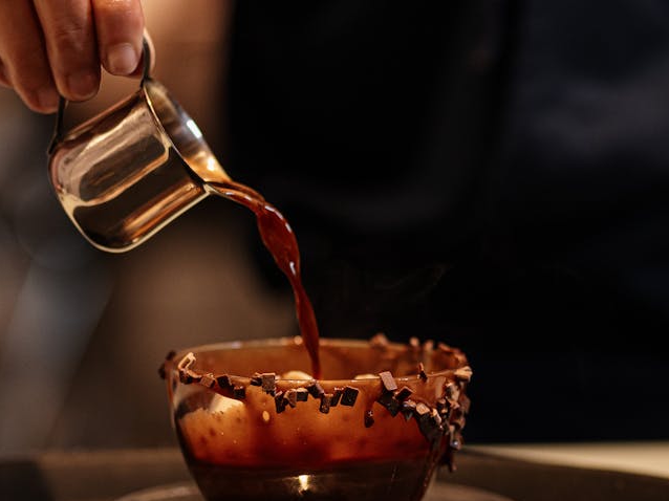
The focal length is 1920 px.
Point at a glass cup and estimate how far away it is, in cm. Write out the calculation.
Location: (316, 435)
Opposite edges: (179, 439), (460, 429)
Apparent size = √((460 − 179)² + (439 − 429)²) = 281 px
Actual size ≈ 8.9 cm
Distance from the camera = focal length × actual size / apparent size = 1920 × 8.9 / 281 = 60.8 cm
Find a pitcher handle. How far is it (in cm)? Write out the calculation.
Location: (63, 101)
Opposite edges: (46, 150), (153, 48)
Apparent size = √((153 − 46)² + (150 − 48)²) = 148 px
Actual size ≈ 5.0 cm
Distance from the camera = focal length × actual size / apparent size = 1920 × 5.0 / 148 = 64.9 cm
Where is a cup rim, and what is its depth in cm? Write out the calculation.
Location: (321, 342)
Opposite edges: (176, 350), (468, 365)
Apparent size = √((468 − 176)² + (365 − 350)²) = 292 px
Actual size ≈ 10.2 cm
Distance from the camera = focal length × actual size / apparent size = 1920 × 10.2 / 292 = 67.1 cm
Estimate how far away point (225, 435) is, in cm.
60.5
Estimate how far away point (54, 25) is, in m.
0.619
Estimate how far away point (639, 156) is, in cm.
89.2
